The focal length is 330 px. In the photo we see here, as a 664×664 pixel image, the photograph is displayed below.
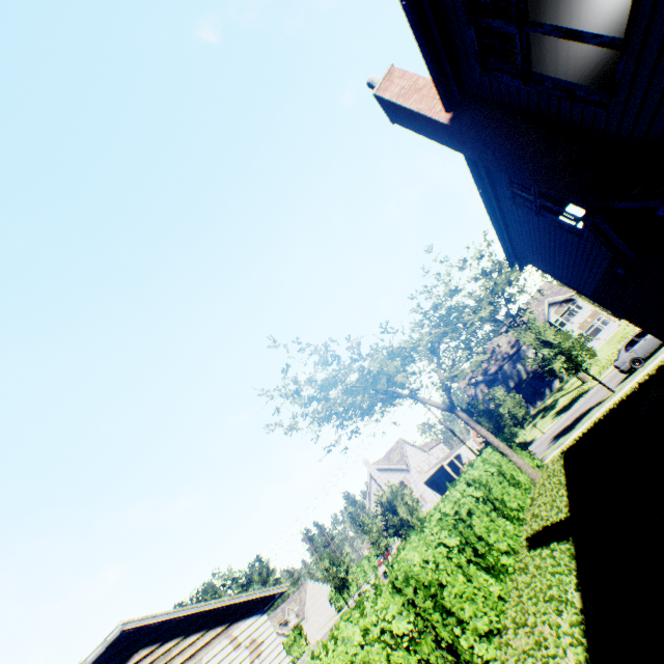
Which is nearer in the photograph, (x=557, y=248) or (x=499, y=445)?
(x=557, y=248)

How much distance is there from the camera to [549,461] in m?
21.5

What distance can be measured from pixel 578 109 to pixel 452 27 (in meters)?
2.11

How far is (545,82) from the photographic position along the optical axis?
15.2 ft

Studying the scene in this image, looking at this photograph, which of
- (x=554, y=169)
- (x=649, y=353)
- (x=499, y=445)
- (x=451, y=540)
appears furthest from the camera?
(x=649, y=353)

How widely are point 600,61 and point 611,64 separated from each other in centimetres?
92

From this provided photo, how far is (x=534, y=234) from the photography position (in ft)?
34.4

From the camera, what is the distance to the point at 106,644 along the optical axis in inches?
400

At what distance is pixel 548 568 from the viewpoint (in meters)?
7.67

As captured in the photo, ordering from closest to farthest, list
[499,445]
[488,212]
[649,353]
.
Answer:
[488,212] → [499,445] → [649,353]

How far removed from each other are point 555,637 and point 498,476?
10.3 metres

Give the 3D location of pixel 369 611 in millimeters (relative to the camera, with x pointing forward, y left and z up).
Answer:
(6074, -693, -5116)

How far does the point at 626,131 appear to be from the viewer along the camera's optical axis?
173 inches

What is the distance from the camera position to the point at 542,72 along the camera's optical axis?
694 centimetres

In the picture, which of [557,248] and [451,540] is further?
[557,248]

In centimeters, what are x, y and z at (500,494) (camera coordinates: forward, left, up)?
(1335, -678, -653)

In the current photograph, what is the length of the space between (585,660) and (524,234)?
10.6 meters

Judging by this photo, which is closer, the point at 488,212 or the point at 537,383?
the point at 488,212

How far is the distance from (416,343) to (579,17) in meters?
15.8

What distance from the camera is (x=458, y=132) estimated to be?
6027mm

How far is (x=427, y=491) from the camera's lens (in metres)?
51.5

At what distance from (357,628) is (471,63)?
30.6 feet

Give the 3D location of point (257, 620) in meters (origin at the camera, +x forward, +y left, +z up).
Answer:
(13.54, 3.03, -11.78)
